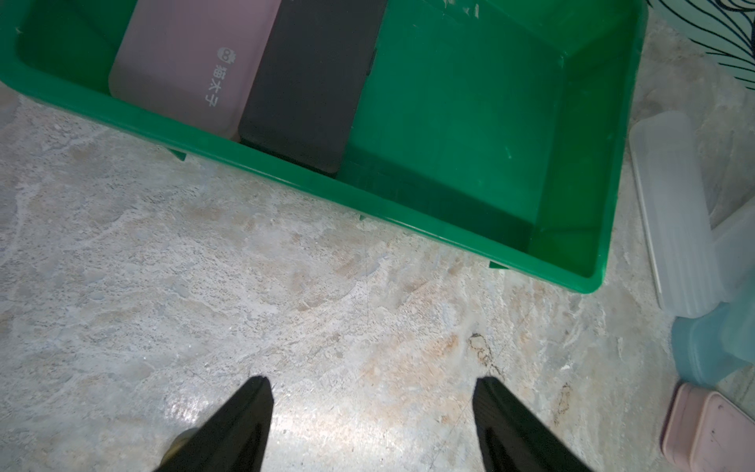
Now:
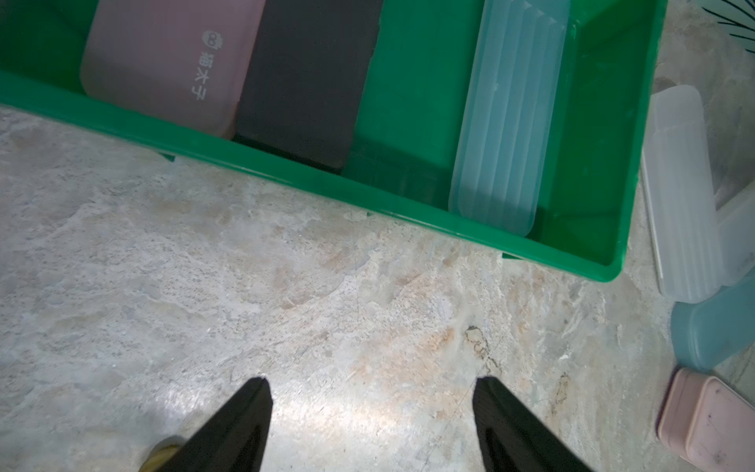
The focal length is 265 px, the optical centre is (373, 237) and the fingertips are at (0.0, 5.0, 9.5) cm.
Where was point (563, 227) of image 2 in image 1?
[549, 241]
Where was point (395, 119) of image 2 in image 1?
[397, 136]
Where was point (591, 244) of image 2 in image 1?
[574, 256]
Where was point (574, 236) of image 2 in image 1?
[558, 249]
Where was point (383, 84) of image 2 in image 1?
[386, 104]
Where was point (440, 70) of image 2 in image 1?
[437, 93]
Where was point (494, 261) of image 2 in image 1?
[496, 272]
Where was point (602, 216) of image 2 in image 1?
[584, 231]
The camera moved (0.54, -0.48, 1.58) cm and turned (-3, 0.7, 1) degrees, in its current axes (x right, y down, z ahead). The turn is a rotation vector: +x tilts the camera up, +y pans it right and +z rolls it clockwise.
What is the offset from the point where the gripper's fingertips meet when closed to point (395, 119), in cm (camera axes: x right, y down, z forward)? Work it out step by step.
In image 1: (397, 136)
Lens distortion: small
Corrected for the turn = (397, 136) rotated by (3, -0.7, -1) degrees = (392, 119)
Parallax in x = 392 - 395 = -3 px, too small to triangulate
Depth by eye ≈ 20.4 cm
Right of the camera ≈ 1.7 cm
Down from the camera ≈ -8.5 cm
From the fingertips = (right, down, depth) - fingertips = (1.7, -8.5, 20.4) - (0.0, 5.0, 9.5) = (1.7, -13.5, 10.9) cm
Between the fingers? no
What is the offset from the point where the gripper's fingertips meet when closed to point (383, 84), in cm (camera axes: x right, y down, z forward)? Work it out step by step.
In image 1: (386, 104)
Lens distortion: small
Corrected for the turn = (386, 104) rotated by (3, -0.7, -1) degrees = (381, 86)
Parallax in x = 381 - 383 = -2 px, too small to triangulate
Depth by eye ≈ 20.1 cm
Right of the camera ≈ 0.7 cm
Down from the camera ≈ -10.9 cm
From the fingertips = (right, down, depth) - fingertips = (0.7, -10.9, 20.1) - (0.0, 5.0, 9.5) = (0.7, -15.9, 10.6) cm
Between the fingers? no
